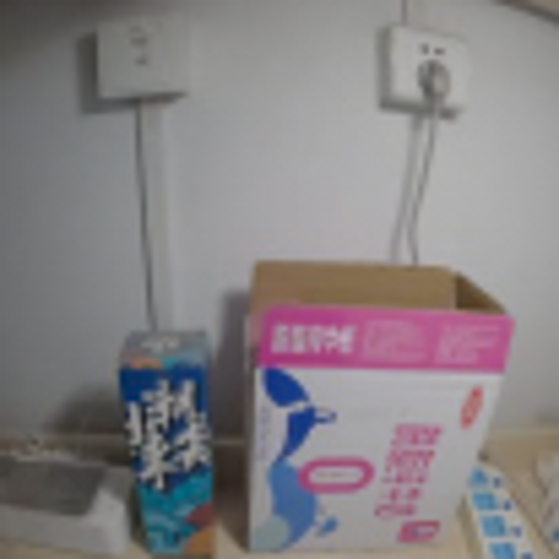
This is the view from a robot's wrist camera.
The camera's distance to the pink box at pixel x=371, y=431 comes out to 390 mm.
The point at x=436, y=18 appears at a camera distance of 460 mm.
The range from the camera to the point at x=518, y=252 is 554 mm.
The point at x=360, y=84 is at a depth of 483 mm.
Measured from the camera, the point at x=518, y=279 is 566 mm away.
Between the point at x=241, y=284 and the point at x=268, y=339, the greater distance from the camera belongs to the point at x=241, y=284.
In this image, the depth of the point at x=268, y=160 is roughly 504 mm.
